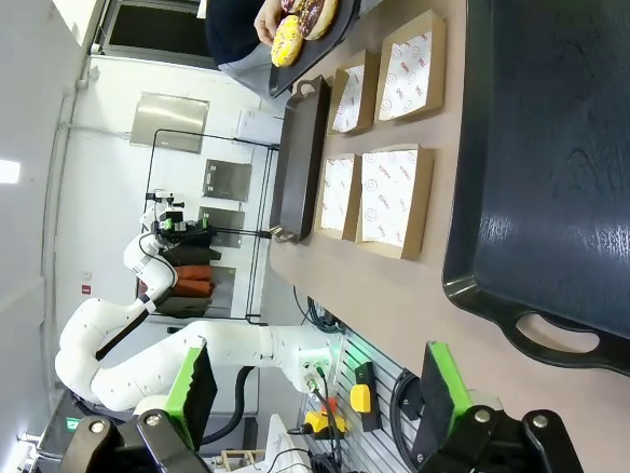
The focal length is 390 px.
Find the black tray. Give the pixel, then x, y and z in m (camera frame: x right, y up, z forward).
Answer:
(566, 160), at (0.215, 0.066, 0.283)

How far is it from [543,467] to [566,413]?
254 mm

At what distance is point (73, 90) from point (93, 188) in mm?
1143

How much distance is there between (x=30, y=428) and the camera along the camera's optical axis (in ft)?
9.096

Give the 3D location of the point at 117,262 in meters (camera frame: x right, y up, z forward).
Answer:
(-2.175, -0.284, 3.926)

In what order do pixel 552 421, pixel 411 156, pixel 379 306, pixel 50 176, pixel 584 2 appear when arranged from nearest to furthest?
pixel 552 421
pixel 584 2
pixel 411 156
pixel 379 306
pixel 50 176

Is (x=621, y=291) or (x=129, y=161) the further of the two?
(x=129, y=161)

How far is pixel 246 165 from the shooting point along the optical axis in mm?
4390

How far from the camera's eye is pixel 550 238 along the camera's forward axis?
0.296 meters

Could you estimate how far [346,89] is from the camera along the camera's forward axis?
729mm

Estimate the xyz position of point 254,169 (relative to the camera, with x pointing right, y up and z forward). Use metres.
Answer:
(-0.698, 0.776, 4.418)

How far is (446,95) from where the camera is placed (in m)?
0.457

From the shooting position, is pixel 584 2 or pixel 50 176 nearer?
pixel 584 2

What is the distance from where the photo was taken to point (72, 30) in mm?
3262

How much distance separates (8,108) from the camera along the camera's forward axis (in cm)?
217.9

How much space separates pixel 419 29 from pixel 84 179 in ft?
13.911

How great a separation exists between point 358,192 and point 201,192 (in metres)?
3.852

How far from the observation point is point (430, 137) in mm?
482
